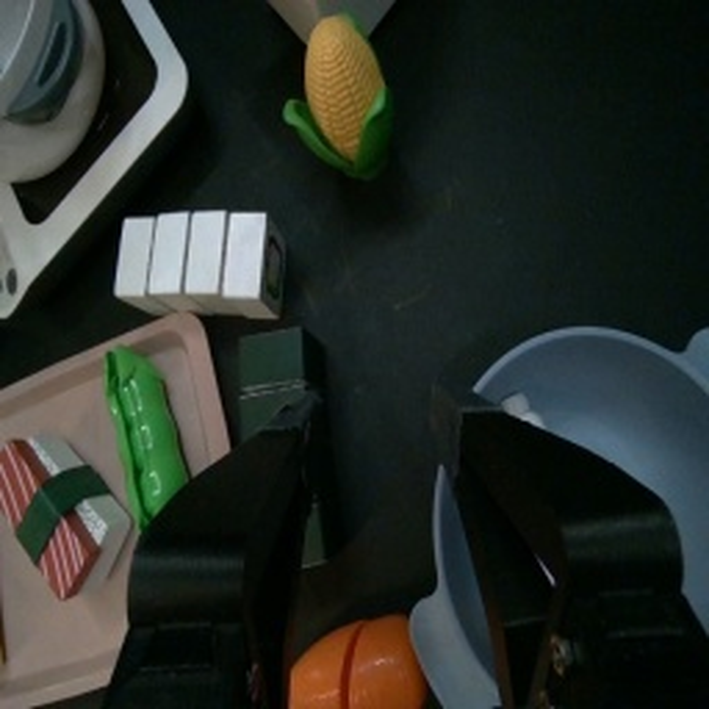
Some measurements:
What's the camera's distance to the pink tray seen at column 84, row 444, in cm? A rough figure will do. 28 centimeters or so.
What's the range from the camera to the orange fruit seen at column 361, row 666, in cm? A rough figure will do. Maybe 20 centimeters.
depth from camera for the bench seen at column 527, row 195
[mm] Maybe 243 millimeters.
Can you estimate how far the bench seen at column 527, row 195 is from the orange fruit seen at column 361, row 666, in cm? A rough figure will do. The distance is about 20 centimeters.
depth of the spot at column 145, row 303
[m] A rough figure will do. That's 0.26 meters.
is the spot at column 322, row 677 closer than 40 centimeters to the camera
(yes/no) yes
